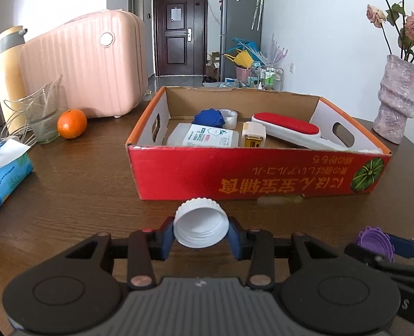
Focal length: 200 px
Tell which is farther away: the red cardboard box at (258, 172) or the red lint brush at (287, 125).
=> The red lint brush
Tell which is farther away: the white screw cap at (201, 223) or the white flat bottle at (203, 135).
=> The white flat bottle
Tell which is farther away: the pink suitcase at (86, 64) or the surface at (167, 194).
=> The pink suitcase at (86, 64)
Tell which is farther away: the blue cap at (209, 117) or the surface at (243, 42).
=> The surface at (243, 42)
